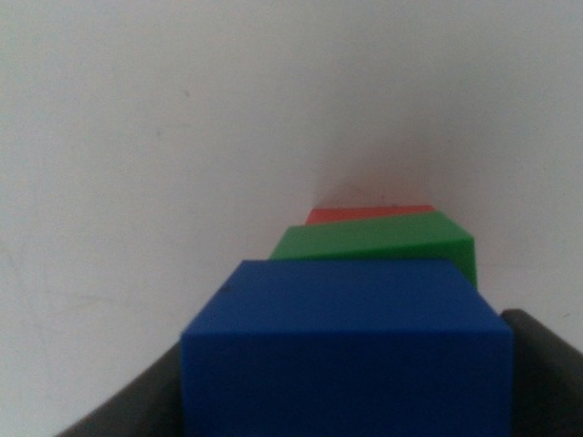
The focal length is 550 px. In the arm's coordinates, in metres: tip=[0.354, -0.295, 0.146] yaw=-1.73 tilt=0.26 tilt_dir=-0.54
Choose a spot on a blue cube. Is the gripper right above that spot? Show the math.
Blue cube: pixel (339, 347)
Going straight down, the gripper lands at: (369, 361)
Offset right in the picture ≈ -0.008 m
Offset up in the picture ≈ 0.014 m
Picture right, in the arm's axes = (cos(yaw), sin(yaw)) = (cos(-1.73), sin(-1.73)) = (-0.159, -0.987)
Picture up, in the arm's axes = (-sin(yaw), cos(yaw)) = (0.987, -0.159)
Move = offset right * picture right + offset up * picture up = -0.008 * (-0.159, -0.987) + 0.014 * (0.987, -0.159) = (0.015, 0.006) m
Target = tip + move = (0.354, -0.295) + (0.015, 0.006) = (0.369, -0.289) m
Length of the move = sqrt(0.015^2 + 0.006^2) = 0.016 m
Lined up (within 0.02 m)? 0.016 < 0.02, so yes
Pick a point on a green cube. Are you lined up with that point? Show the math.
Green cube: pixel (414, 236)
Going straight down, the gripper lands at: (369, 361)
Offset right in the picture ≈ 0.018 m
Offset up in the picture ≈ 0.022 m
Picture right, in the arm's axes = (cos(yaw), sin(yaw)) = (cos(-1.73), sin(-1.73)) = (-0.159, -0.987)
Picture up, in the arm's axes = (-sin(yaw), cos(yaw)) = (0.987, -0.159)
Move = offset right * picture right + offset up * picture up = 0.018 * (-0.159, -0.987) + 0.022 * (0.987, -0.159) = (0.019, -0.021) m
Target = tip + move = (0.354, -0.295) + (0.019, -0.021) = (0.373, -0.316) m
Length of the move = sqrt(0.019^2 + (-0.021)^2) = 0.028 m
Lined up (within 0.02 m)? 0.028 >= 0.02, so no
